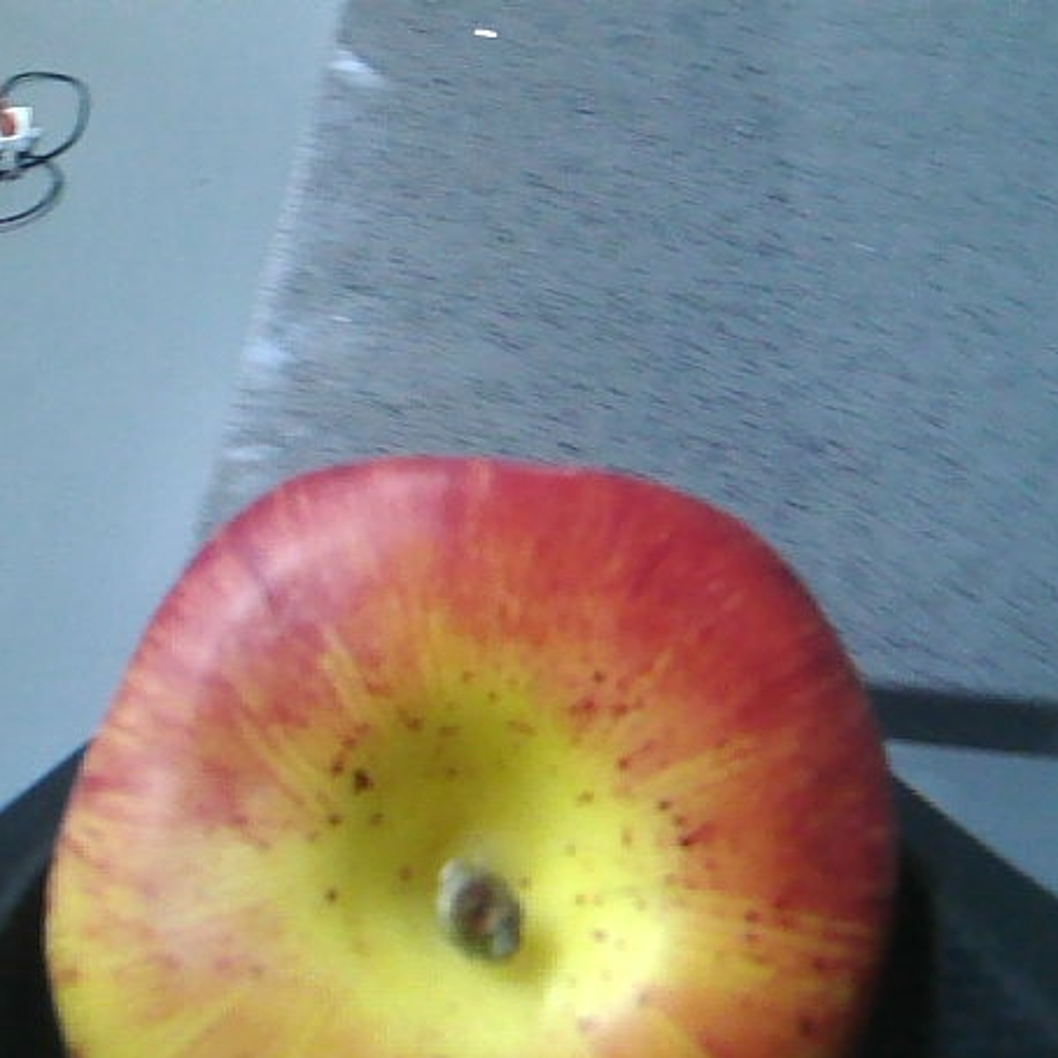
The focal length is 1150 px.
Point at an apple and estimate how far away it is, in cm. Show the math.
Location: (478, 805)
Edges: (75, 787), (889, 787)
Span in pixels = 889 − 75 = 814 px
True span ≈ 6.0 cm
Depth = focal length × true span / span in pixels = 1150 × 6.0 / 814 = 8.5 cm
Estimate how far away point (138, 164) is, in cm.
185.3
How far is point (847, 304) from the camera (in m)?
0.465
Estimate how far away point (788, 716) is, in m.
0.084
